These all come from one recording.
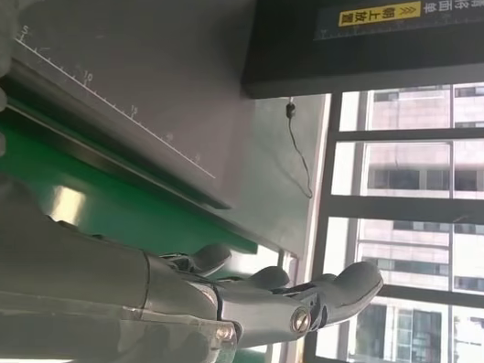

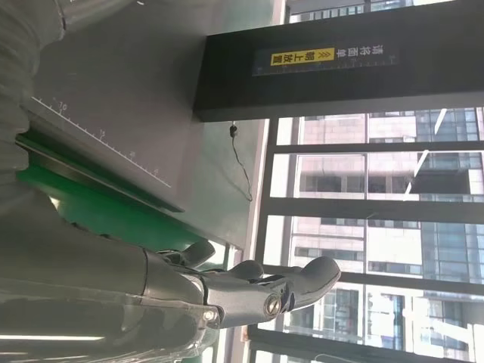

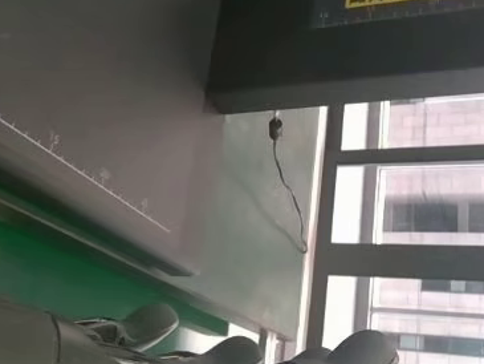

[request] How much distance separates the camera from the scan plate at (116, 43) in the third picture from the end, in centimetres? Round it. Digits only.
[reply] 31
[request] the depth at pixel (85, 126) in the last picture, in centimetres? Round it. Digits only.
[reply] 35
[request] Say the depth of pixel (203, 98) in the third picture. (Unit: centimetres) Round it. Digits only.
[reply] 49
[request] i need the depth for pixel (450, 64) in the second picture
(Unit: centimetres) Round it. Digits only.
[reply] 39
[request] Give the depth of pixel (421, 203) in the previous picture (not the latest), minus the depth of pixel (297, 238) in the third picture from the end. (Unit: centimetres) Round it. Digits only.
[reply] 228
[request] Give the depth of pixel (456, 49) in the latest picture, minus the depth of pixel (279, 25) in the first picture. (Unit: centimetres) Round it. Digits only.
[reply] -7
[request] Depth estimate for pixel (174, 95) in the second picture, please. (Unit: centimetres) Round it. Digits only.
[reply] 45
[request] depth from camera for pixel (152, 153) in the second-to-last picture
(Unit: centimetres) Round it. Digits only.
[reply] 41
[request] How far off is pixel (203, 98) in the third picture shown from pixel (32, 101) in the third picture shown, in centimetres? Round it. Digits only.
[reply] 20
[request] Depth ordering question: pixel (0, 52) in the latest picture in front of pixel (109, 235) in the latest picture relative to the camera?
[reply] Yes
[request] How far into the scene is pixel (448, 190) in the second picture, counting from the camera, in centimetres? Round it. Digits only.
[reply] 300
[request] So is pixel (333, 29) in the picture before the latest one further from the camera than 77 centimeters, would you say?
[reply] No
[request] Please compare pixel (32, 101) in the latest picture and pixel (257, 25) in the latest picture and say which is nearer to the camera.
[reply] pixel (32, 101) in the latest picture
